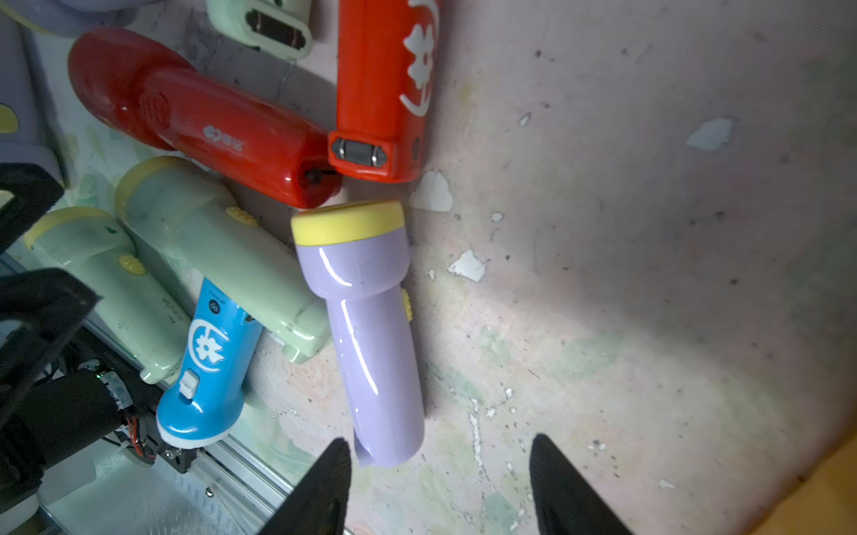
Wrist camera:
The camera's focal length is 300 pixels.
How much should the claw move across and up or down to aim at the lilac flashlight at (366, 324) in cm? Along its own axes, the gripper should go toward the lilac flashlight at (366, 324) by 2.9 centimeters to the left and 1.3 centimeters up.
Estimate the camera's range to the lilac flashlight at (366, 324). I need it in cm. The z-distance from the camera to the lilac flashlight at (366, 324) is 12.8 centimeters.
